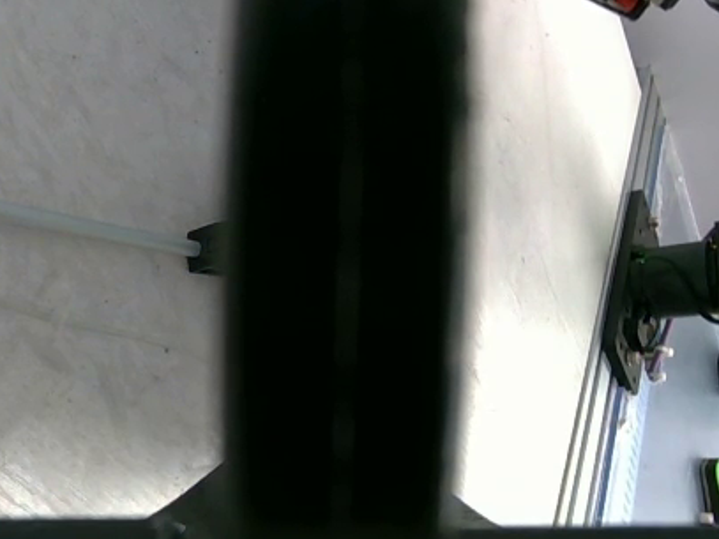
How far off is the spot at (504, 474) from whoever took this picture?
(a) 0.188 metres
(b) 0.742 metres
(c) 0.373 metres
c
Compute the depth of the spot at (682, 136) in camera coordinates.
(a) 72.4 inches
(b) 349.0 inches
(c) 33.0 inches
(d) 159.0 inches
c
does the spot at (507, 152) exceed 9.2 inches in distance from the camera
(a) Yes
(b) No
a
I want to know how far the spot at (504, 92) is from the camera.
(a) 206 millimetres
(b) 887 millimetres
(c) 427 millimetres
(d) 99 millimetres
c
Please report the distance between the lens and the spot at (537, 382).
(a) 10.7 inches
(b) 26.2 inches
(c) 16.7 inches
c
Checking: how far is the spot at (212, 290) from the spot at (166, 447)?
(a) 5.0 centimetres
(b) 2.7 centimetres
a
